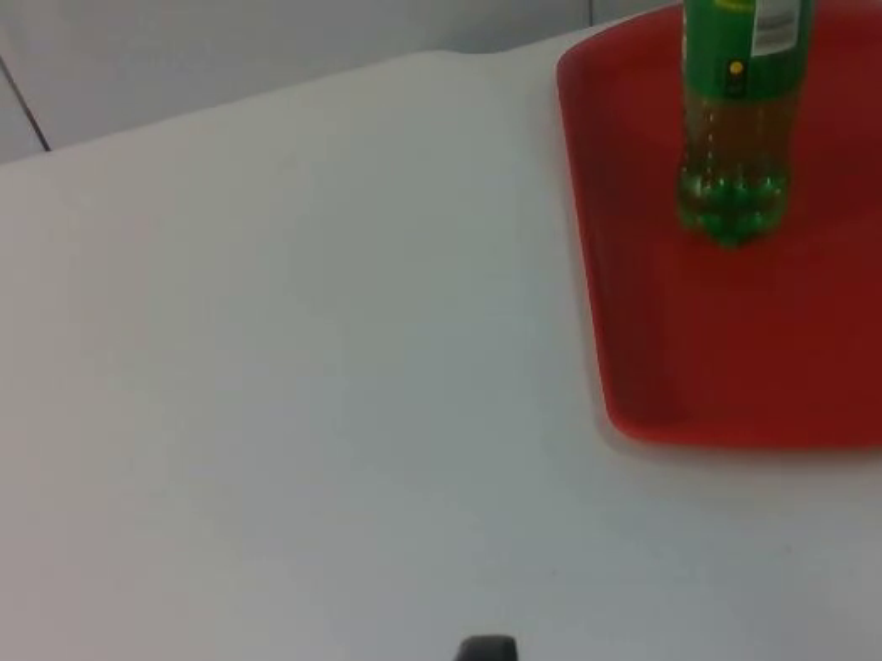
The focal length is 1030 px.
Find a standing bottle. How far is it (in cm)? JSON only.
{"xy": [738, 152], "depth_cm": 53.7}
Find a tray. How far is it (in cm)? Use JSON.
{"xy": [840, 337], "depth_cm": 53.2}
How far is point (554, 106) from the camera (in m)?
0.684
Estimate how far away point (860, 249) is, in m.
0.573
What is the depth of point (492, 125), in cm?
67.5
